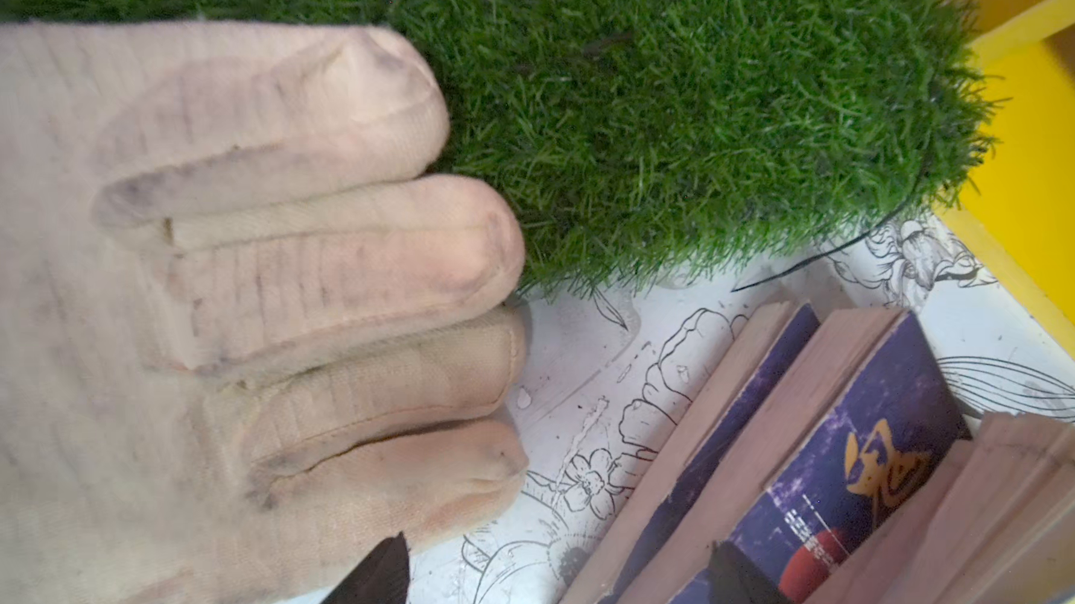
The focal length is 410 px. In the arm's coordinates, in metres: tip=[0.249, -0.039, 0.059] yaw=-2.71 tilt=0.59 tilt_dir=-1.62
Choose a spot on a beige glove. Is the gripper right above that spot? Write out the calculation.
Beige glove: at (235, 283)
Going straight down, the gripper lands at: (514, 503)
Offset right in the image ≈ -0.070 m
Offset up in the image ≈ 0.062 m
Image right, in the arm's axes = (cos(yaw), sin(yaw)) = (cos(-2.71), sin(-2.71)) = (-0.908, -0.418)
Image up, in the arm's axes = (-sin(yaw), cos(yaw)) = (0.418, -0.908)
Move = offset right × image right + offset up × image up = -0.070 × (-0.908, -0.418) + 0.062 × (0.418, -0.908) = (0.089, -0.027) m
Goal = tip + move = (0.249, -0.039) + (0.089, -0.027) = (0.338, -0.066) m
Length of the move = √(0.089² + (-0.027)²) = 0.093 m
Lined up (within 0.02 m)? 0.093 ≥ 0.02, so no
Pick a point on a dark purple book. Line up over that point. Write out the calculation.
Dark purple book: at (870, 453)
Going straight down, the gripper lands at: (514, 503)
Offset right in the image ≈ 0.121 m
Offset up in the image ≈ 0.014 m
Image right, in the arm's axes = (cos(yaw), sin(yaw)) = (cos(-2.71), sin(-2.71)) = (-0.908, -0.418)
Image up, in the arm's axes = (-sin(yaw), cos(yaw)) = (0.418, -0.908)
Move = offset right × image right + offset up × image up = 0.121 × (-0.908, -0.418) + 0.014 × (0.418, -0.908) = (-0.104, -0.063) m
Goal = tip + move = (0.249, -0.039) + (-0.104, -0.063) = (0.145, -0.102) m
Length of the move = √((-0.104)² + (-0.063)²) = 0.122 m
Lined up before moving (within 0.02 m)? 0.122 ≥ 0.02, so no
